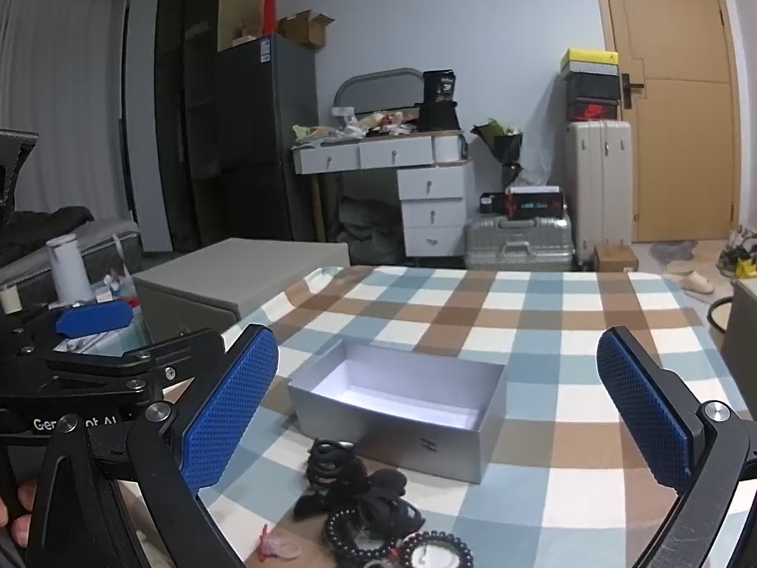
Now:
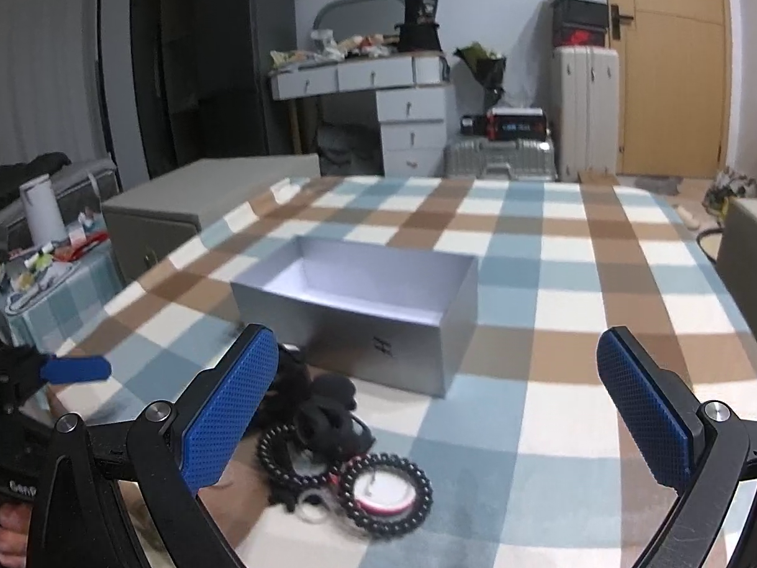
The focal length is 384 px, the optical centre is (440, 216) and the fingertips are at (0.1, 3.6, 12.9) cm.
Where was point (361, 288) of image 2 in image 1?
[402, 387]
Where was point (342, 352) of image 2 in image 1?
[391, 448]
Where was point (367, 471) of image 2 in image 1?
[421, 545]
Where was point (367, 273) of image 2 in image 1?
[408, 376]
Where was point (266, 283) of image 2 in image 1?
[316, 386]
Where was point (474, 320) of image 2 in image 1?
[502, 416]
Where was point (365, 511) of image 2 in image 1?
out of view
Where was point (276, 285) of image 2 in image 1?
[325, 387]
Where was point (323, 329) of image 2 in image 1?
[374, 429]
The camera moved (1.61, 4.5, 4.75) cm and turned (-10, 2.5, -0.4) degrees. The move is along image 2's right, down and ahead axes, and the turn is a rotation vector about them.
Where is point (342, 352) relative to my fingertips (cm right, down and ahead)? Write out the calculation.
Match in image 1: (391, 448)
Lens distortion: large, but it has little effect on this depth
Corrected for the turn = (391, 448) rotated by (10, -2.5, 0.4) degrees = (377, 365)
Disparity in x = 377 − 342 = 35 px
Pixels from centre = 377 − 440 = -63 px
Depth = (focal length × move right − pixels from centre × move ahead) ÷ disparity = (384 × 1.61 − (-63) × 4.75) ÷ 35 = (618.24 − (-299.25)) ÷ 35 = 917.49 ÷ 35 = 26.2 cm
Right of the camera ≈ -7.2 cm
Down from the camera ≈ 9.9 cm
Offset = (right, down, depth) − fingertips = (-7.2, 9.9, 26.2) − (0.1, 3.6, 12.9) = (-7.3, 6.3, 13.3) cm
Between the fingers? no
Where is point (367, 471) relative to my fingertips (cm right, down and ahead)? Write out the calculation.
Match in image 1: (421, 545)
Lens distortion: too large to triangulate
Estimated depth ≈ 17.3 cm
Right of the camera ≈ -3.9 cm
Down from the camera ≈ 13.9 cm
Offset = (right, down, depth) − fingertips = (-3.9, 13.9, 17.3) − (0.1, 3.6, 12.9) = (-4.0, 10.3, 4.4) cm
Between the fingers? no
